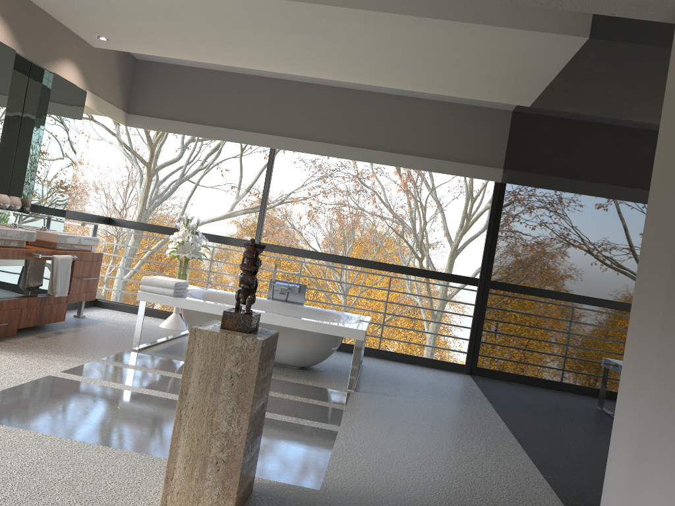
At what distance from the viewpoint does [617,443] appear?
2.47m

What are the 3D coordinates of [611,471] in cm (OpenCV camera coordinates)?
(116, 95, 248)

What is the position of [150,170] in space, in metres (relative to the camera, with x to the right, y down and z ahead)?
(-6.12, -2.50, 19.14)

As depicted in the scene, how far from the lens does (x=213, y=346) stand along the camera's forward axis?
2231 mm

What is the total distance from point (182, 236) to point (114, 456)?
12.8 ft

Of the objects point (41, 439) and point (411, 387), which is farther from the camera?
point (411, 387)

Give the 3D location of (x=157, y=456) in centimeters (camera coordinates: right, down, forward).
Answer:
(-84, 98, 272)

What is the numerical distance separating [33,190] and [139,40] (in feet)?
5.63

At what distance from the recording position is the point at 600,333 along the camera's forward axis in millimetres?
2862

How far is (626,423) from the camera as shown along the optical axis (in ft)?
7.91

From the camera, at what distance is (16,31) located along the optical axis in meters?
4.85

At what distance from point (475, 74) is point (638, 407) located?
339 cm

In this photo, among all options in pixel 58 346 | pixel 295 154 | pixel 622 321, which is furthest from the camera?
pixel 295 154

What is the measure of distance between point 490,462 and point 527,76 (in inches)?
121

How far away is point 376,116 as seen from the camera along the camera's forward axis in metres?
6.69

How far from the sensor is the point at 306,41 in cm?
485

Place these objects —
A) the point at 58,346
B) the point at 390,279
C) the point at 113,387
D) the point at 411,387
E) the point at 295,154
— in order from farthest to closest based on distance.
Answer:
the point at 390,279 > the point at 295,154 > the point at 411,387 > the point at 58,346 > the point at 113,387

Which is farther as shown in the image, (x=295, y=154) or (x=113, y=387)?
(x=295, y=154)

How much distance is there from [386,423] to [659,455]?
2.07m

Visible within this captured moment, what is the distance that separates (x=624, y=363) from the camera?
2.52 m

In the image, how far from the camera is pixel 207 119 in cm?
687

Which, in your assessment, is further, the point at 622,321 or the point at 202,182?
the point at 202,182

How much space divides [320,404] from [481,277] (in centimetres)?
305
